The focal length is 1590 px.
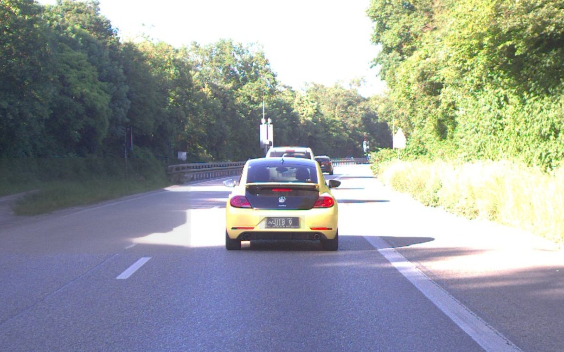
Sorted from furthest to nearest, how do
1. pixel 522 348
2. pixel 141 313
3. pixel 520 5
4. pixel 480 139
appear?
1. pixel 480 139
2. pixel 520 5
3. pixel 141 313
4. pixel 522 348

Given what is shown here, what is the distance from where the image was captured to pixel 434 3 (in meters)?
78.5

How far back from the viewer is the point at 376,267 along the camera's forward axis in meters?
20.8

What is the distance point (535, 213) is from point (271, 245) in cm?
846

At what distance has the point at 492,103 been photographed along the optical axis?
63.3 m

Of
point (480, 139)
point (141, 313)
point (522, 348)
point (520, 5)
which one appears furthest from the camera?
point (480, 139)

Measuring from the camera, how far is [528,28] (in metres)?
44.6

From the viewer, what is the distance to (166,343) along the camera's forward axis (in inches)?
494

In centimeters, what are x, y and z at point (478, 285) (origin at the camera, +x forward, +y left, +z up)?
(1849, -229, -126)

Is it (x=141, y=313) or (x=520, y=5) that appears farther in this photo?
(x=520, y=5)

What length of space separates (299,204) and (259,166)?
112 cm

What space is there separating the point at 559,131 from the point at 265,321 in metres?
33.7

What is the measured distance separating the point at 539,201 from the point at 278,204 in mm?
9777

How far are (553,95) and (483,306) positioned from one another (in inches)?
1330

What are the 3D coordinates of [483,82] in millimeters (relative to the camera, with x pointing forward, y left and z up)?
(59209, -7496, 3471)

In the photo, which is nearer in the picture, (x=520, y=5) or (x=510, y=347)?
(x=510, y=347)

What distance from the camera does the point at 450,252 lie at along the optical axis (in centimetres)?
2427

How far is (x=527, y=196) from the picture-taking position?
109 ft

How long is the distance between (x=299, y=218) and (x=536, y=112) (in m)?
27.0

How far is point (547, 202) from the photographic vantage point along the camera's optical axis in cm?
3112

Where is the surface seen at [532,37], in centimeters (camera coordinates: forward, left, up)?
(4270, -673, 370)

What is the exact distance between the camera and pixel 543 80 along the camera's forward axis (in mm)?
49099

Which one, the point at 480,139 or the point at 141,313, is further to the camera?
the point at 480,139
